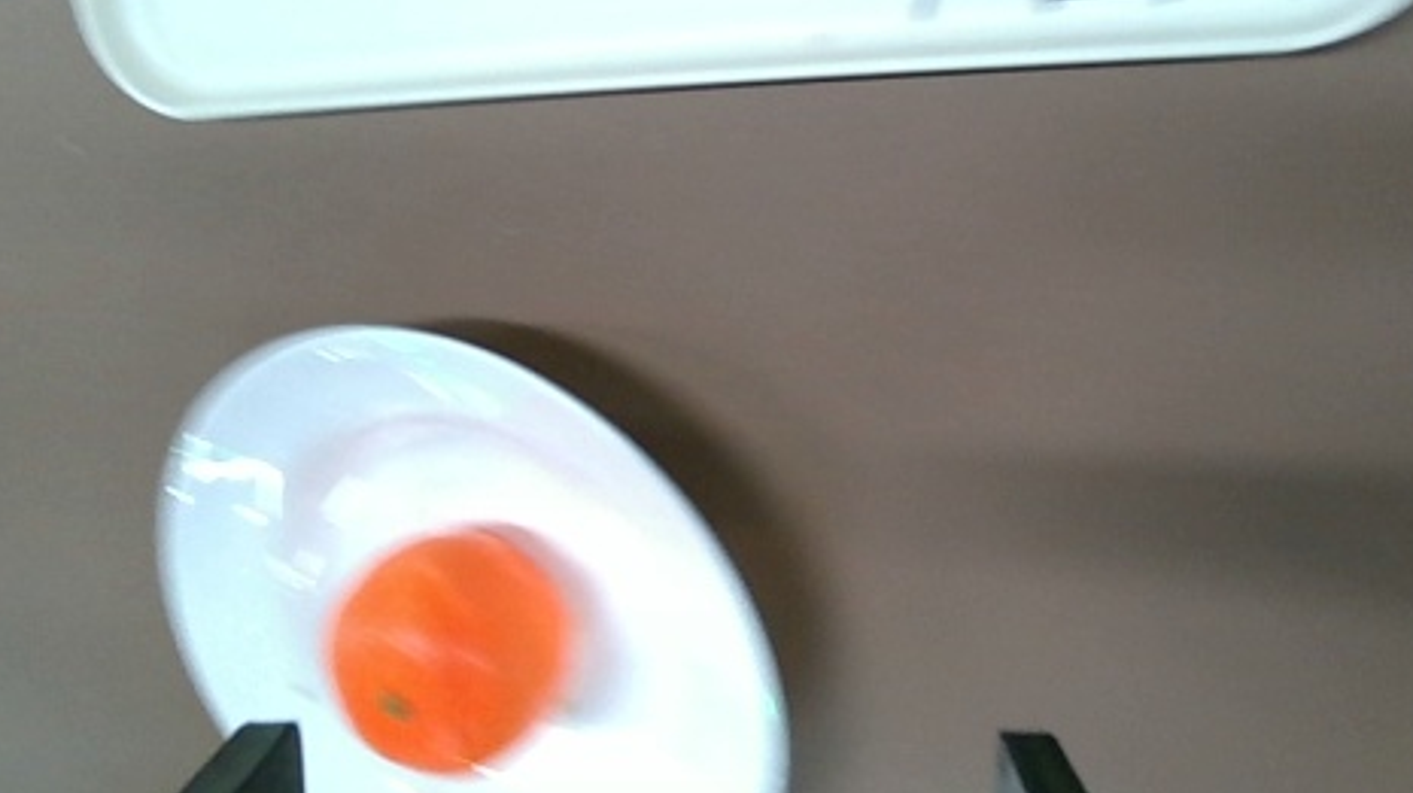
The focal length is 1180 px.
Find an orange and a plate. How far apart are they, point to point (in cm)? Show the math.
Orange: pixel (457, 630), depth ≈ 33.6 cm
Plate: pixel (347, 445), depth ≈ 37.9 cm
Difference in the image plane ≈ 6.7 cm
Depth difference = 37.9 - 33.6 = 4.3 cm
Straight-line distance = √(difference in the image plane² + depth difference²) = √(6.7² + 4.3²) = 8.0 cm
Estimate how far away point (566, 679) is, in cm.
36.3
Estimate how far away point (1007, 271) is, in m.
0.297
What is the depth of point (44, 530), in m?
0.480
